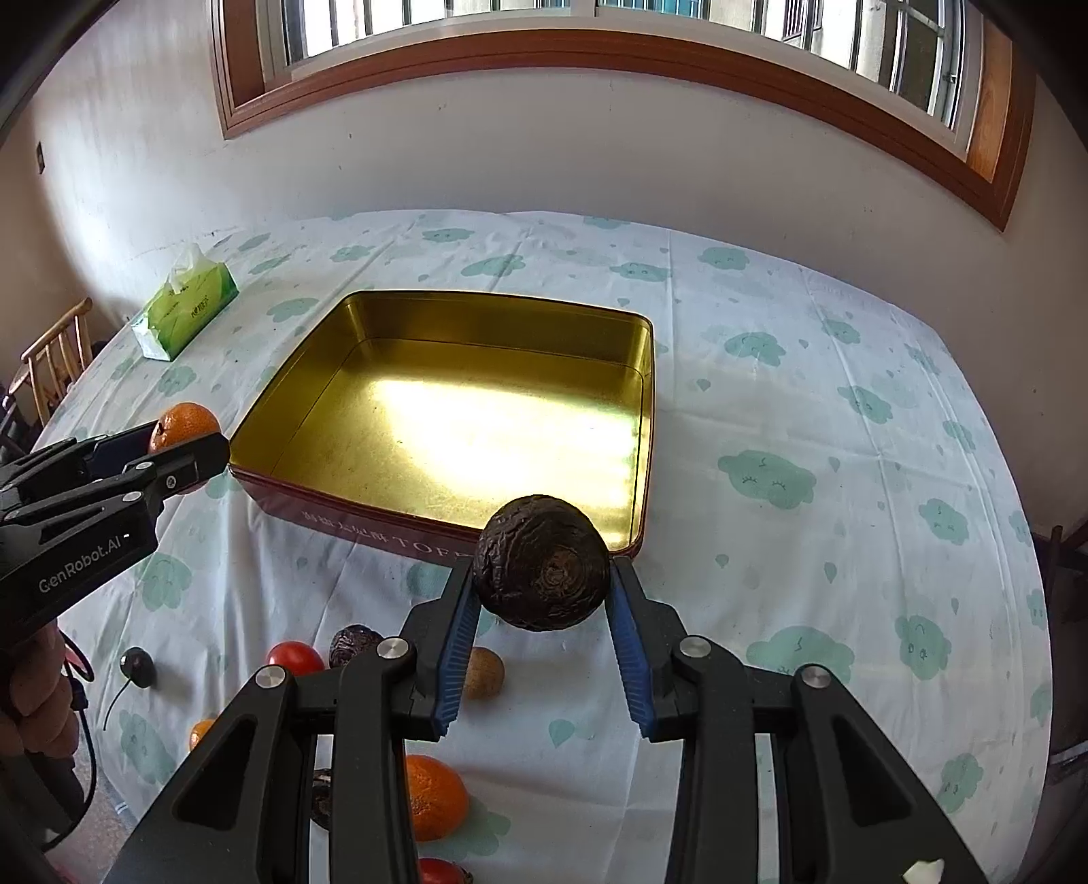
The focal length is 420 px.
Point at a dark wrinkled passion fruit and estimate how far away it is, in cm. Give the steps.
Location: (542, 557)
Edge pixels: (473, 563), (608, 563)
Apparent span = 608 - 473 = 135 px
True span ≈ 3.7 cm
Depth = focal length × true span / apparent span = 420 × 3.7 / 135 = 11.5 cm
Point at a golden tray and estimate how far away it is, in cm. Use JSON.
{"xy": [417, 413], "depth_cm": 28.0}
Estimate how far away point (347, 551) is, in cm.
21.7
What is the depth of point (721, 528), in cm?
22.6
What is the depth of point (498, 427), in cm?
27.2
